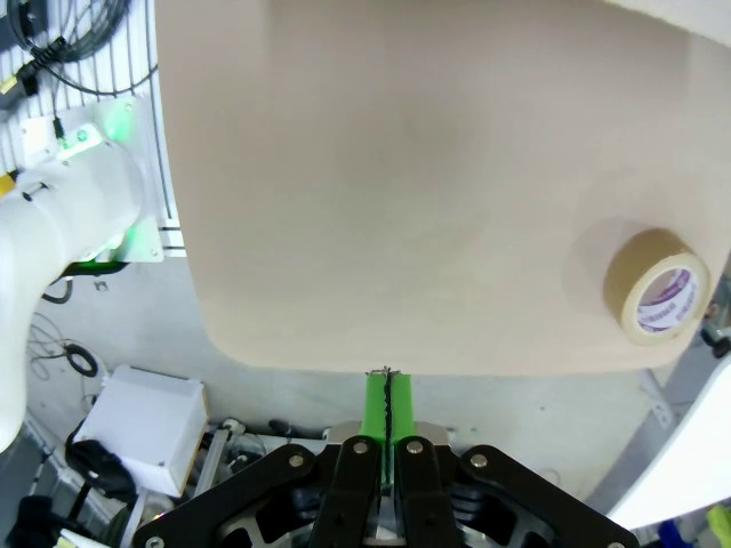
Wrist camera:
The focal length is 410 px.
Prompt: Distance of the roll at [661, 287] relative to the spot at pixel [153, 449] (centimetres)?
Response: 170.3 cm

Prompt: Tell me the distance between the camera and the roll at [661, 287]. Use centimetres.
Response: 33.9 cm

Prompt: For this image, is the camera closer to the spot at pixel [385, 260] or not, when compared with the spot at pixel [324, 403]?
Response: yep

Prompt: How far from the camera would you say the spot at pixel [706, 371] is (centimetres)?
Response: 158.1 cm

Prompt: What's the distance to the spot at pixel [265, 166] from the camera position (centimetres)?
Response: 33.6 cm

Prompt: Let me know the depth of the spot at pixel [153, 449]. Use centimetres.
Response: 141.9 cm

